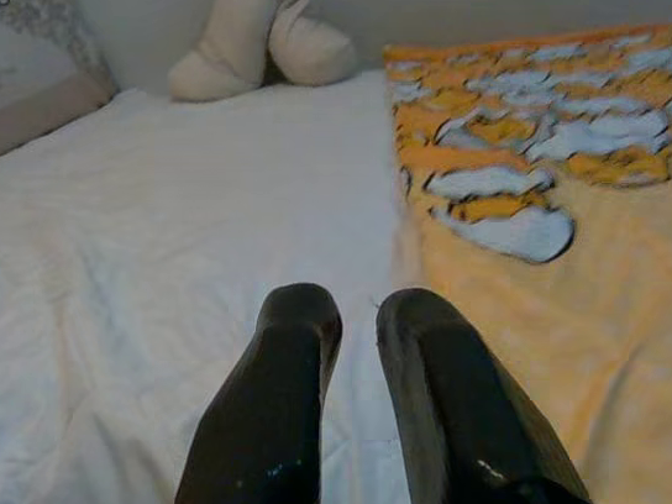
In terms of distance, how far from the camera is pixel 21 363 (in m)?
0.407

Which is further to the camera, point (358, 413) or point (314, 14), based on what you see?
point (314, 14)

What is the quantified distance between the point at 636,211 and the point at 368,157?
1.167 ft

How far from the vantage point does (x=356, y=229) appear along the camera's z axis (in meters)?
0.541

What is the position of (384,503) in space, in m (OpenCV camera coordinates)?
(0.028, 0.147, 0.289)

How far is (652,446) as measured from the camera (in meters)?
0.267

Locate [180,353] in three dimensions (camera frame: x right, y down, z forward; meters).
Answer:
(-0.124, 0.082, 0.394)

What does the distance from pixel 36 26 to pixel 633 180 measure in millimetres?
1278

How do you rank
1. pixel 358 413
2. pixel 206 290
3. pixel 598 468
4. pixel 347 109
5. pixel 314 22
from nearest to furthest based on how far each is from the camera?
pixel 598 468
pixel 358 413
pixel 206 290
pixel 347 109
pixel 314 22

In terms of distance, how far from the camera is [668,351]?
0.309 m

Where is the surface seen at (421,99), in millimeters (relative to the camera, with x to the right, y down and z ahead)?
(157, -279, 929)

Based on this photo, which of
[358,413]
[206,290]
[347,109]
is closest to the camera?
[358,413]

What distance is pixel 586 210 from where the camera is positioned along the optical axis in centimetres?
48.2

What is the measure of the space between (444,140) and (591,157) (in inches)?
7.58

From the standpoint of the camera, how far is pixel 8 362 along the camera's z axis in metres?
0.412

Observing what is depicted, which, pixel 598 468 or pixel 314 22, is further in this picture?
pixel 314 22

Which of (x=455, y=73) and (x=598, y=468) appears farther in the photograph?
(x=455, y=73)

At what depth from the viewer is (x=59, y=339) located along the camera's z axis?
0.427 metres

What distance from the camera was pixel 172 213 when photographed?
640mm

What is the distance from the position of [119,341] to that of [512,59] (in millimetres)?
1056

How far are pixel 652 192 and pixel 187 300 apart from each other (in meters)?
0.463

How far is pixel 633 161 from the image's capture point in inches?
22.75

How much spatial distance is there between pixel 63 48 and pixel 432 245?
3.982 ft
